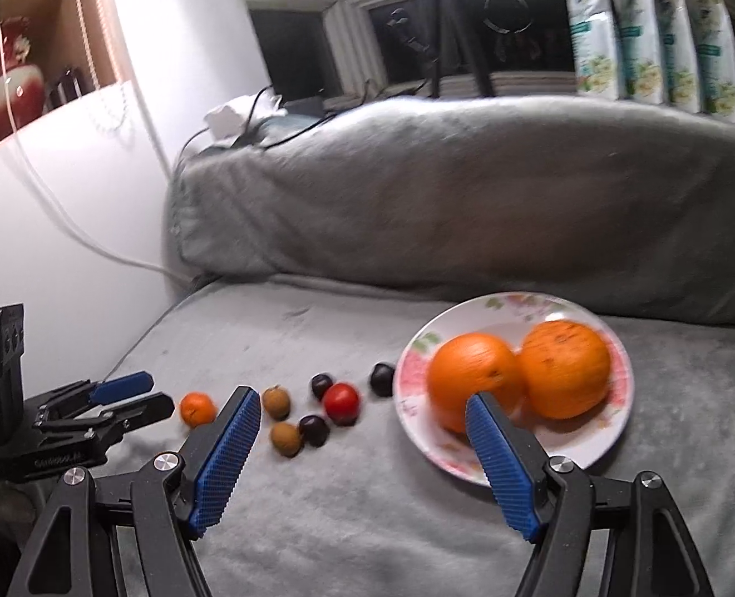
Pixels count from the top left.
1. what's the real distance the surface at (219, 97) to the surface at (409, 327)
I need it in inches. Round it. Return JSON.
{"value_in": 22}
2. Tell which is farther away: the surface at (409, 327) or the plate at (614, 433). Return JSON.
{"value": "surface at (409, 327)"}
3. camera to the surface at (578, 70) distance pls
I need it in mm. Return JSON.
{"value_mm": 308}
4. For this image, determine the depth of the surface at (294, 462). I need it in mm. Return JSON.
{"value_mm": 243}
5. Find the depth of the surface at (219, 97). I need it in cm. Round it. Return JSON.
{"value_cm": 52}
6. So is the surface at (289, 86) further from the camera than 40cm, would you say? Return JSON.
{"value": true}
